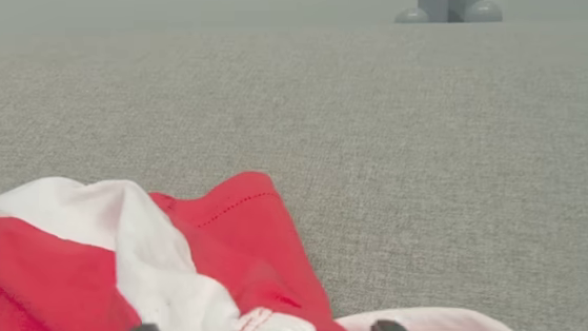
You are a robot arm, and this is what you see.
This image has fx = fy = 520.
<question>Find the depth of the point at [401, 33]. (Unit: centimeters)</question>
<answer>36.2 cm</answer>
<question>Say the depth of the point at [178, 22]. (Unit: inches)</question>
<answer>28.2 in</answer>
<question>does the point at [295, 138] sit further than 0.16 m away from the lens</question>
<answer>Yes</answer>
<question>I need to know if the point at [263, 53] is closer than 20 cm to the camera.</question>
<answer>No</answer>
